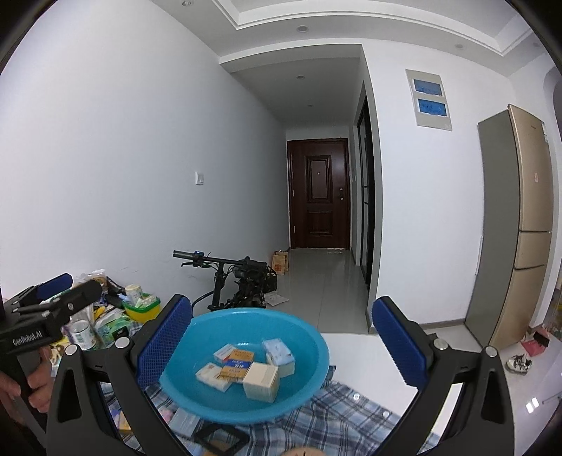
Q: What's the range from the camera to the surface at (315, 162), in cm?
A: approx. 397.4 centimetres
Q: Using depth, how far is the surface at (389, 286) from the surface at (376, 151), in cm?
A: approx. 103.4 centimetres
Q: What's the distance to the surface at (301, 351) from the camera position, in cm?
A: approx. 43.2 centimetres
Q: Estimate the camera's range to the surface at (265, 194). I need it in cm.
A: approx. 286.3 centimetres
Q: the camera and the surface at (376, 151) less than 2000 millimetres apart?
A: yes
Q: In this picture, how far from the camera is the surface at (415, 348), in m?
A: approx. 0.067 metres
